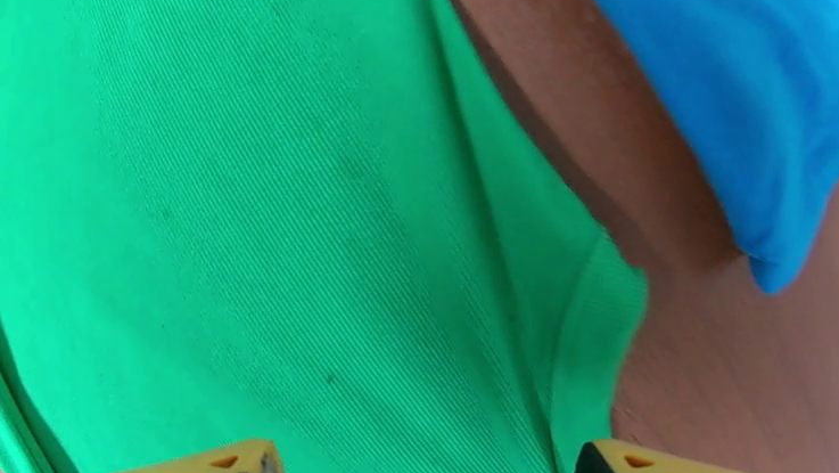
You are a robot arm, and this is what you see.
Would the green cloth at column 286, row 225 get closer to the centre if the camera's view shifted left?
Yes
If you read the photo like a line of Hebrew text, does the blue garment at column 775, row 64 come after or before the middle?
Before
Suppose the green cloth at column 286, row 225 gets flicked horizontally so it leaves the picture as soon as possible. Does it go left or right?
Left
